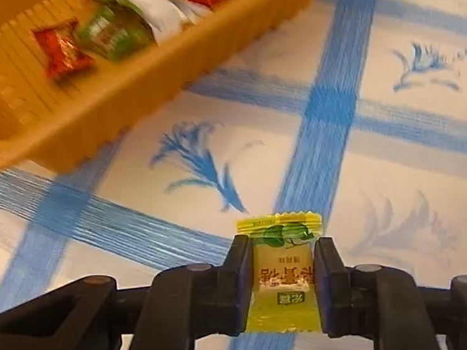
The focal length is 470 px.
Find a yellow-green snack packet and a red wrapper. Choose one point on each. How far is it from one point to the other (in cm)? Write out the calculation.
Yellow-green snack packet: at (285, 306), depth: about 14.2 cm
Red wrapper: at (66, 57), depth: about 27.6 cm
Difference across the image: about 17.6 cm
Depth difference = 27.6 - 14.2 = 13.4 cm
Total distance = sqrt(difference across the image^2 + depth difference^2) = sqrt(17.6^2 + 13.4^2) = 22.1 cm
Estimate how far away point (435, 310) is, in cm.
8.8
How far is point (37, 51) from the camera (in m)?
0.30
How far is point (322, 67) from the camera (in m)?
0.30
